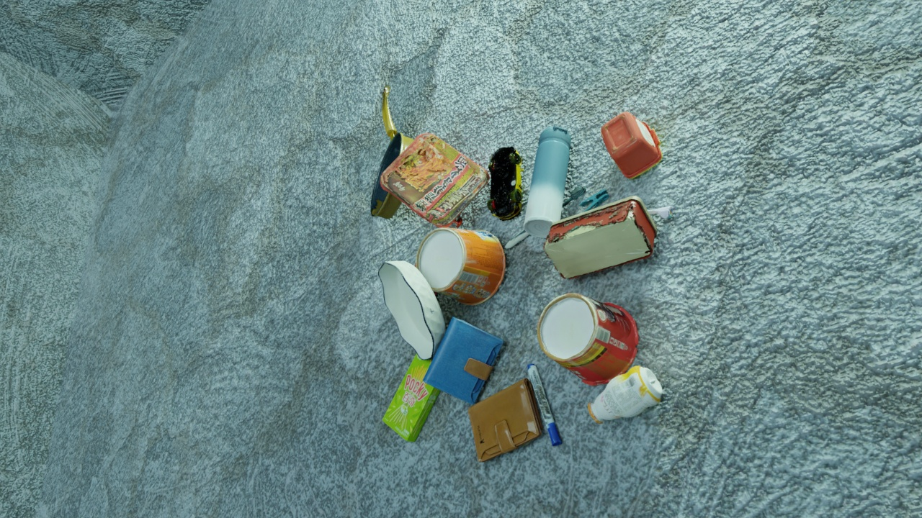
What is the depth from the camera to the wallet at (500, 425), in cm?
113.3
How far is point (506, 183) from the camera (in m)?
1.288
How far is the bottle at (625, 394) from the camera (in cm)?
98.8
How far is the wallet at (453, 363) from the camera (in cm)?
119.8
